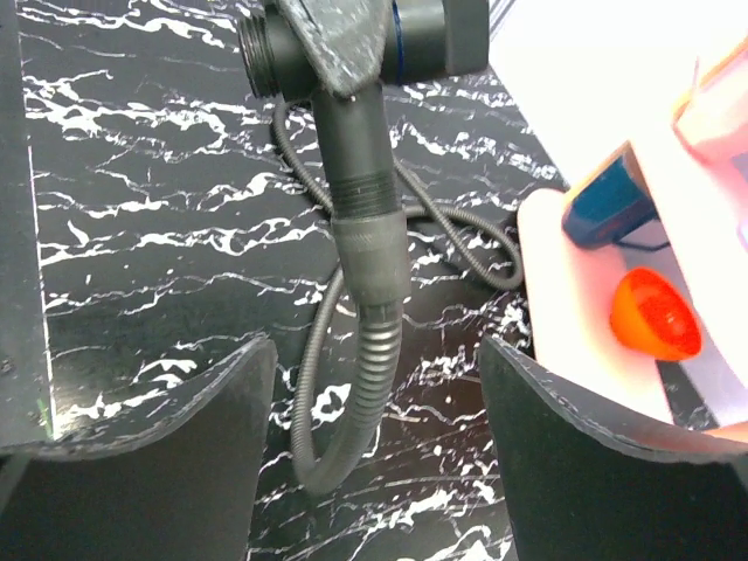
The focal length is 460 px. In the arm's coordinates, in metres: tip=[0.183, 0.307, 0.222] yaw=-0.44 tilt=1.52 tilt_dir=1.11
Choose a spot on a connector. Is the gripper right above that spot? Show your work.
Connector: at (357, 175)
Where the gripper would land: (373, 345)
Offset right in the picture ~ -0.027 m
Offset up in the picture ~ 0.024 m
Picture right, in the arm's axes = (cos(yaw), sin(yaw)) = (cos(-0.44), sin(-0.44)) = (0.905, -0.426)
Picture up, in the arm's axes = (-sin(yaw), cos(yaw)) = (0.426, 0.905)
Move = offset right * picture right + offset up * picture up = -0.027 * (0.905, -0.426) + 0.024 * (0.426, 0.905) = (-0.014, 0.033) m
Target = tip + move = (0.183, 0.307) + (-0.014, 0.033) = (0.169, 0.340) m
Length of the move = sqrt((-0.014)**2 + 0.033**2) = 0.036 m
Lined up (within 0.02 m)? 0.036 >= 0.02, so no
